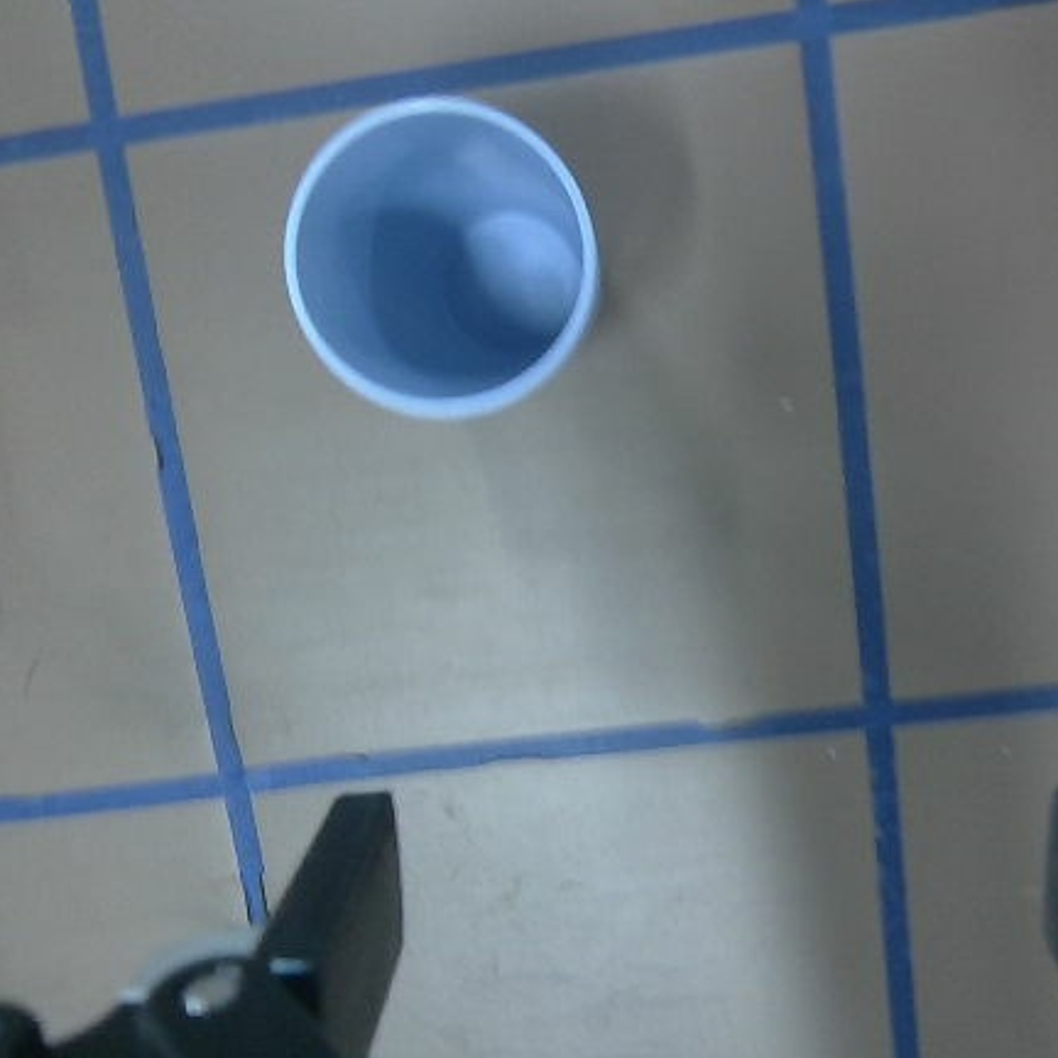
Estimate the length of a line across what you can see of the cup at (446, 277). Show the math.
True size ≈ 8.3 cm
Edges: (389, 106), (492, 413)
Size in pixels = √((492 - 389)² + (413 - 106)²) = 324 px
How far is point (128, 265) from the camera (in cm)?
40.1
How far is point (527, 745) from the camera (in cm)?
42.2
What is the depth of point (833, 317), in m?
0.389
